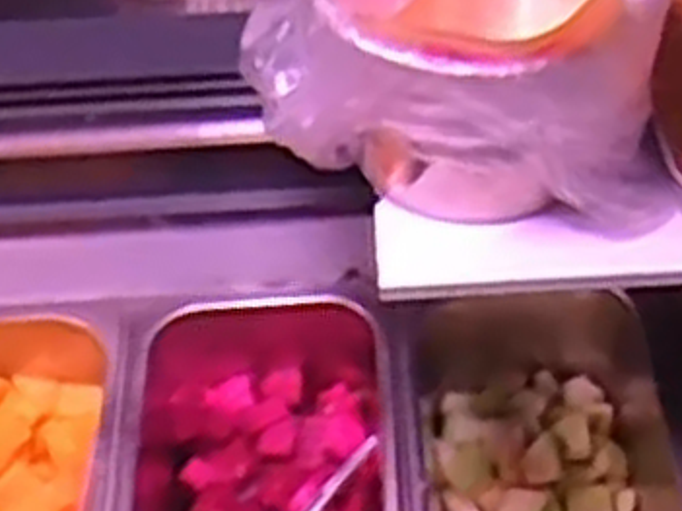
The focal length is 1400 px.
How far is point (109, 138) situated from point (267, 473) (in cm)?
23.3

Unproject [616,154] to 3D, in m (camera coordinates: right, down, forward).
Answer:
(0.133, -0.049, 0.667)

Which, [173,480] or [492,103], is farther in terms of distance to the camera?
[173,480]

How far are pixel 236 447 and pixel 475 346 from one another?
172mm

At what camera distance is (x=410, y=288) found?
0.676 metres

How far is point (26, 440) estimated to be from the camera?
0.880 metres

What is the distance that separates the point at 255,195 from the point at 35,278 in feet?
0.526

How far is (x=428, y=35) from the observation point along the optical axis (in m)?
0.622

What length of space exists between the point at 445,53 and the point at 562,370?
375mm

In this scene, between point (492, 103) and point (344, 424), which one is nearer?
point (492, 103)

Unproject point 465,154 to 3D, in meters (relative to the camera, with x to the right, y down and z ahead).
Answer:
(0.059, -0.048, 0.659)

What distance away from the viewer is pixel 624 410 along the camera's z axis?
2.984 feet

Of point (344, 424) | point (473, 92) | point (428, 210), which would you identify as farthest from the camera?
point (344, 424)

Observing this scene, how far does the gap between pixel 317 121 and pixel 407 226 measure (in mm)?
69

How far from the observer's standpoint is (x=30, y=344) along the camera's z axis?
906 millimetres

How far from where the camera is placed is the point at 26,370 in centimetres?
91.1

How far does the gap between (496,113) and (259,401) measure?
33.8 centimetres

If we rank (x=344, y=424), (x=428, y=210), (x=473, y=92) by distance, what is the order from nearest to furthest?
(x=473, y=92) → (x=428, y=210) → (x=344, y=424)

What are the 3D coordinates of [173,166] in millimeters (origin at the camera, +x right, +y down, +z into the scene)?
(-107, -58, 910)

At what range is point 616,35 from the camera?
0.610m

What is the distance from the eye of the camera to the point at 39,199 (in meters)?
0.923

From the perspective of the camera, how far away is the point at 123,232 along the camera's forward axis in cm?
92.9
